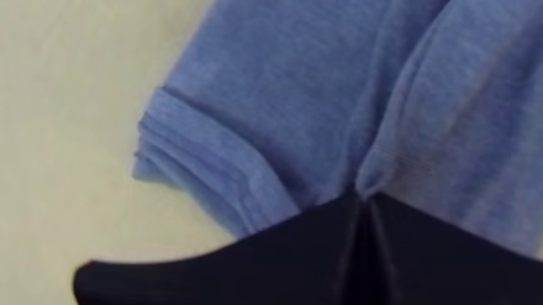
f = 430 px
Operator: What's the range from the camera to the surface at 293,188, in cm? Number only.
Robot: 19.3
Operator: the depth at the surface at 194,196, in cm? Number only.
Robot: 20.8
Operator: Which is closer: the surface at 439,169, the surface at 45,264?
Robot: surface at 439,169
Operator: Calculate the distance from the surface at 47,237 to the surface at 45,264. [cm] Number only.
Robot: 2.1
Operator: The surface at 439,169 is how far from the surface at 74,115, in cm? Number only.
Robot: 21.1
